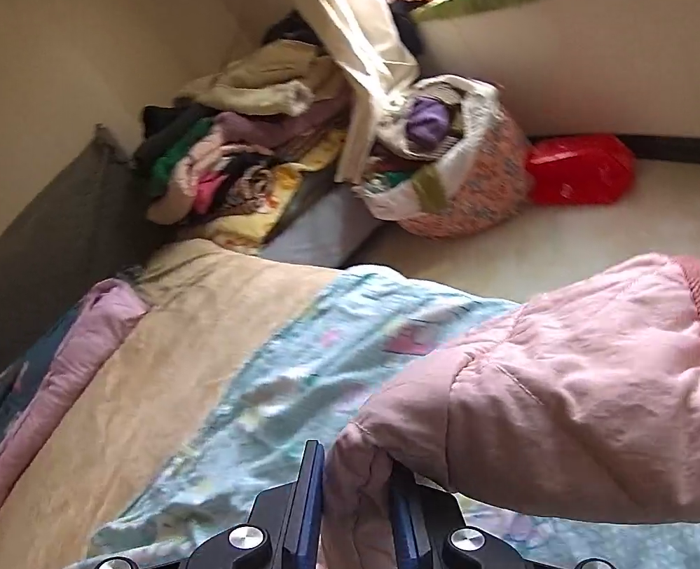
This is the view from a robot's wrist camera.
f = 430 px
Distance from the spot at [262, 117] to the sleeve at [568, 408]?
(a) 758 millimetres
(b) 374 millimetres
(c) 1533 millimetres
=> c
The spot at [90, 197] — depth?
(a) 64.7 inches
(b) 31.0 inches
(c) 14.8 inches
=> a
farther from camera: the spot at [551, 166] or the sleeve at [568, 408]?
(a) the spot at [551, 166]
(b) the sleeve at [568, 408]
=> a
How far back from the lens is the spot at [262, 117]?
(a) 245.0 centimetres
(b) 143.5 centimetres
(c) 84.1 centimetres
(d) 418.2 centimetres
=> b
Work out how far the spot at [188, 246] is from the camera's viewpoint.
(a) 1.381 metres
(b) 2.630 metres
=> a
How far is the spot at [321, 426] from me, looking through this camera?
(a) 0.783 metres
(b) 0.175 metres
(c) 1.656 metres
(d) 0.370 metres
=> d
